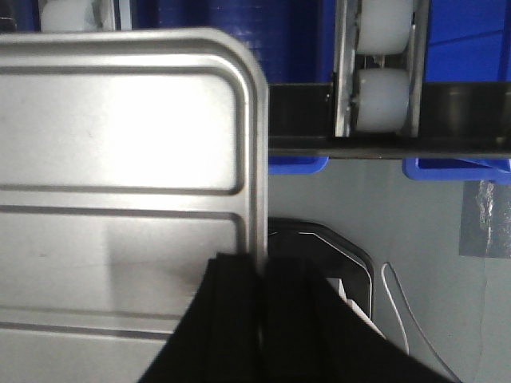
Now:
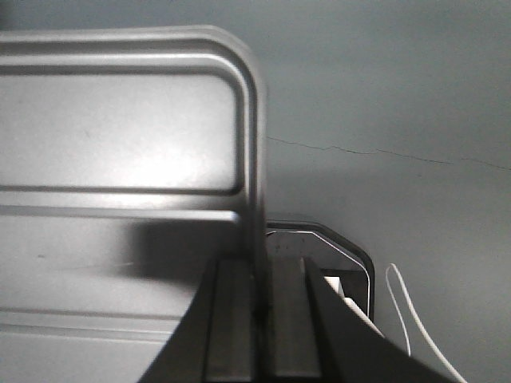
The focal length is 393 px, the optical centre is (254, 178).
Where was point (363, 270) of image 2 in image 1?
[365, 271]
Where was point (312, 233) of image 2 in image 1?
[313, 234]
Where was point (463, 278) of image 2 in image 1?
[465, 280]
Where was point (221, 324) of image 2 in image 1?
on the gripper
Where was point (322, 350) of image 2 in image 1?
on the gripper
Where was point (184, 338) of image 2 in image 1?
on the gripper
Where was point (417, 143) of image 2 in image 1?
hidden
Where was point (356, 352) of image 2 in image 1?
on the gripper
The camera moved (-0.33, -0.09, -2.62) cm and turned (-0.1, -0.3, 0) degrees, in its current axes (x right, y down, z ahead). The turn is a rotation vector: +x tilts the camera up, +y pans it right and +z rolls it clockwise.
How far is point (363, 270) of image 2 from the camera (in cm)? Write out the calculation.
In image 1: (365, 271)
Lens distortion: small
With the camera's turn undone = (365, 271) rotated by (0.1, 0.3, 0) degrees = (367, 270)
Shift in x = 367 - 363 = 4 px, too small to triangulate
Depth ~ 116.7 cm
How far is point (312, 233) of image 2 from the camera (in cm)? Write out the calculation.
In image 1: (313, 234)
Lens distortion: small
With the camera's turn undone = (313, 234) rotated by (0.1, 0.3, 0) degrees = (315, 233)
Shift in x = 315 - 312 = 3 px, too small to triangulate
Depth ~ 113.1 cm
